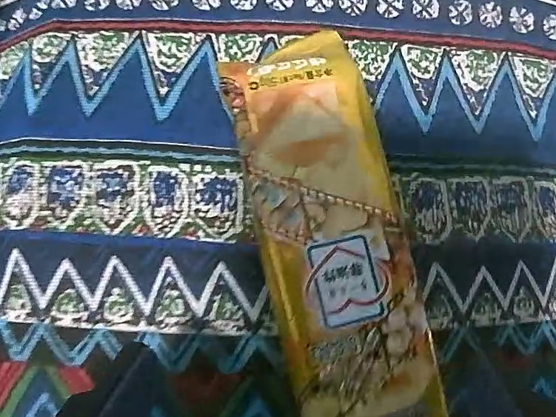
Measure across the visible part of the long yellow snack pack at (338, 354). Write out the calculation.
Actual size ≈ 4.0 cm
Opposite edges: (286, 367), (430, 332)
Apparent size = sqrt((430 - 286)^2 + (367 - 332)^2) = 148 px
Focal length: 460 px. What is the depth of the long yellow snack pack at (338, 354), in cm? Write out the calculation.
Distance from the camera = focal length * actual size / apparent size = 460 * 4.0 / 148 = 12.4 cm
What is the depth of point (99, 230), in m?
0.135
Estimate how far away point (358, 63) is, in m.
0.159
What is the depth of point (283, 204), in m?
0.123
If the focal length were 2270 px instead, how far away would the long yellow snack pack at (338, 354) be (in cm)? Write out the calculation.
Distance from the camera = focal length * actual size / apparent size = 2270 * 4.0 / 148 = 61.4 cm
